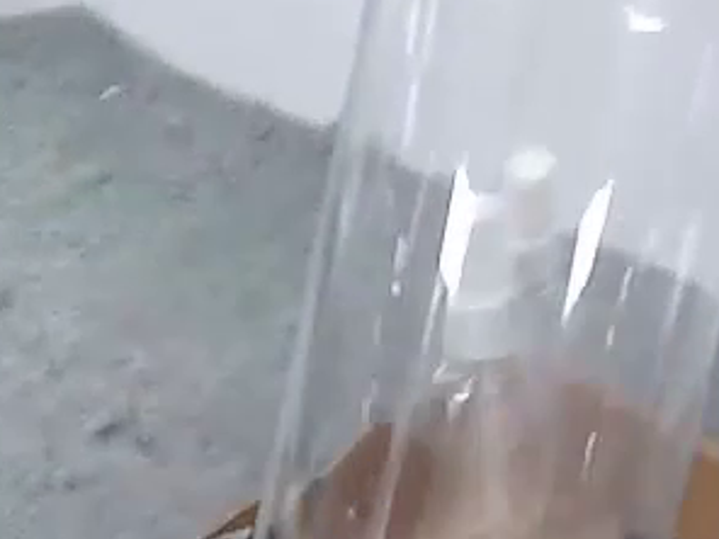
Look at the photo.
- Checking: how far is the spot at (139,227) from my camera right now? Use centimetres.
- 55.3 centimetres
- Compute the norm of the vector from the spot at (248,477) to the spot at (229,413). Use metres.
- 0.037 metres
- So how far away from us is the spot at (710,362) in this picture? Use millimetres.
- 461 millimetres
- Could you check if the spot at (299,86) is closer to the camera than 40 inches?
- Yes
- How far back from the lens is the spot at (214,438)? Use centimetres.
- 42.7 centimetres
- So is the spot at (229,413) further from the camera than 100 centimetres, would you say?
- No
